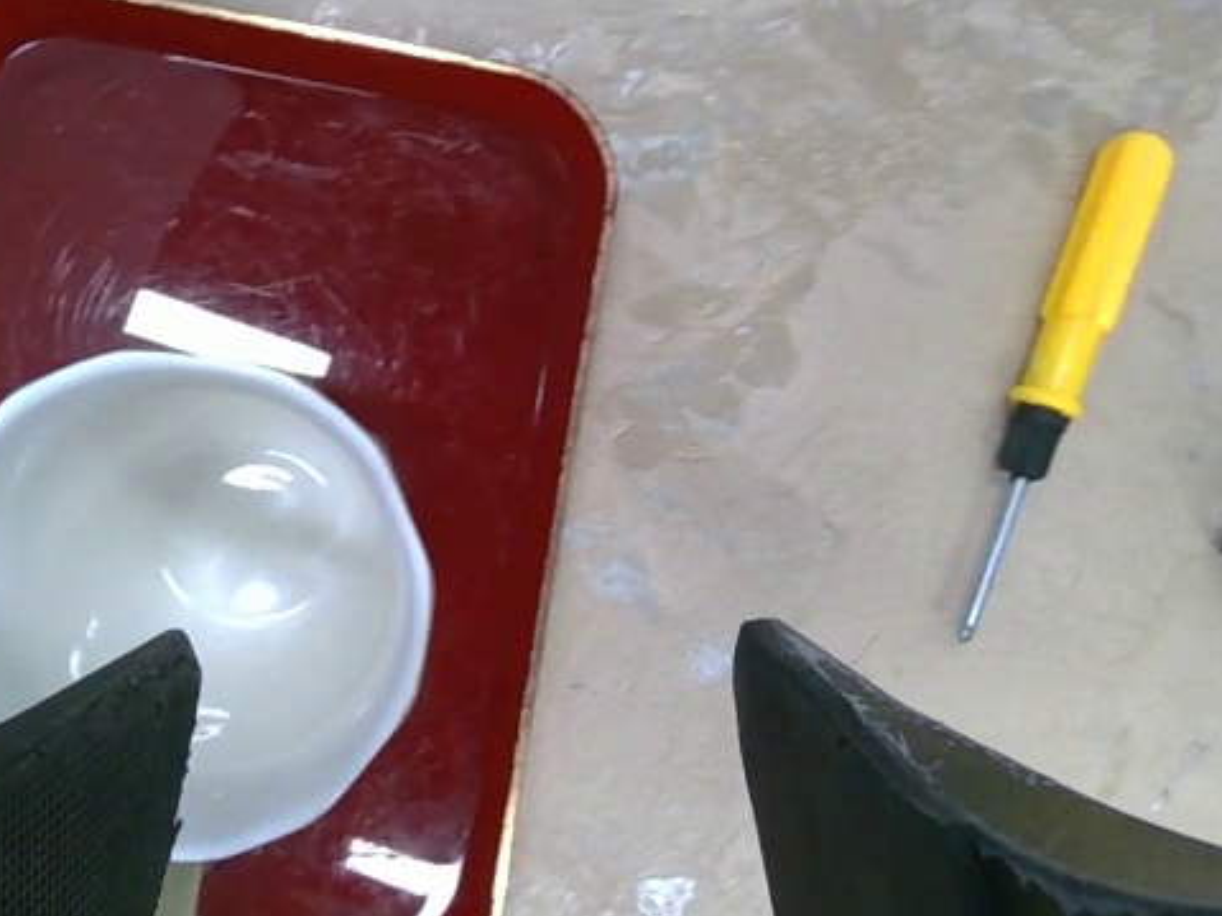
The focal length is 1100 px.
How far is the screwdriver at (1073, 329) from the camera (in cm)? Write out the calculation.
Actual size ≈ 14.6 cm
Edge pixels: (958, 635), (1147, 133)
Size in the image = √((1147 − 958)² + (635 − 133)²) = 536 px
Depth = focal length × actual size ÷ size in the image = 1100 × 14.6 ÷ 536 = 30.0 cm
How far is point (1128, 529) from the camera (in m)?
0.314
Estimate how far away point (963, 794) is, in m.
0.087
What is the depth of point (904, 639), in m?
0.308
